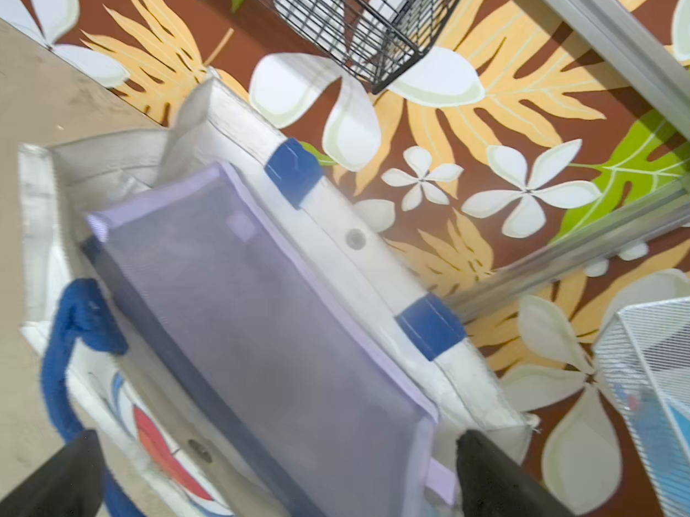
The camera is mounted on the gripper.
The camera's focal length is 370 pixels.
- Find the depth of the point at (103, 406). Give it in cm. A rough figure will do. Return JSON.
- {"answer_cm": 29}
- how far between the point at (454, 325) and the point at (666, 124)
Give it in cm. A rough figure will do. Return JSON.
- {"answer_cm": 35}
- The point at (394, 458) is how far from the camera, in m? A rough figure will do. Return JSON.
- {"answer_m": 0.23}
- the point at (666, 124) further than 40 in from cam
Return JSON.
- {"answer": false}
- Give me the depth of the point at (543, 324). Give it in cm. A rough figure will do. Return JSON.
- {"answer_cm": 57}
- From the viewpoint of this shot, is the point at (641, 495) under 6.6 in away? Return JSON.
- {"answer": false}
